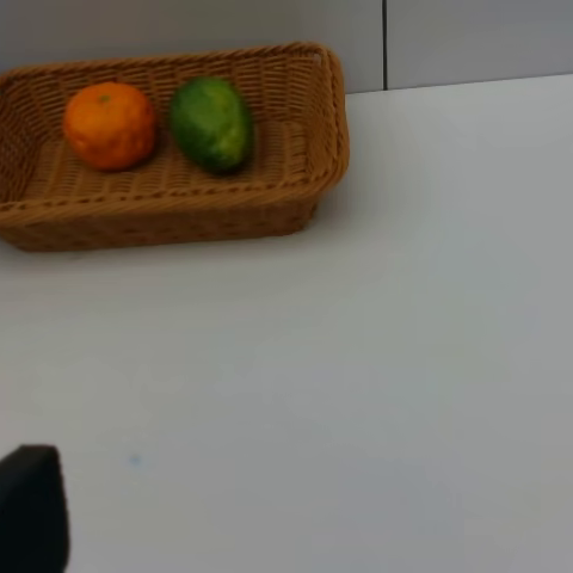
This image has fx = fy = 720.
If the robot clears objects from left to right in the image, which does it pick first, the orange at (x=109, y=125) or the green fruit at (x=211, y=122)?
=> the orange
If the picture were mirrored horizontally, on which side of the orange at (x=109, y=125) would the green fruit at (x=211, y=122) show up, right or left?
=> left
